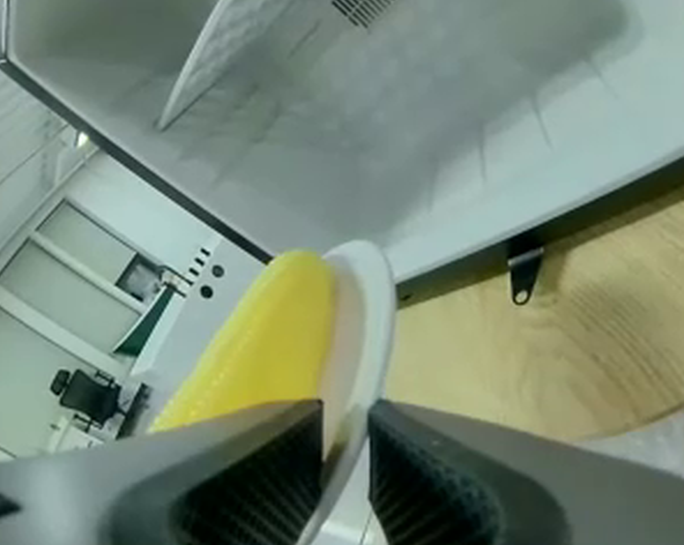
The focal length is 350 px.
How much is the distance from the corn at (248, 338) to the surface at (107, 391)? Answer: 510.6 centimetres
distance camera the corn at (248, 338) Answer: 13.0 centimetres
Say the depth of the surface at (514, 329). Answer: 25.5 centimetres
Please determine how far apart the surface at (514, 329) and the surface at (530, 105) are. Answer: 21.3 centimetres
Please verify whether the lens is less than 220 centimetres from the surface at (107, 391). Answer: no
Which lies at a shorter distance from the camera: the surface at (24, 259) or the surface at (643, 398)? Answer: the surface at (643, 398)
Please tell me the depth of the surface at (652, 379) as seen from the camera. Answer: 15.7 centimetres
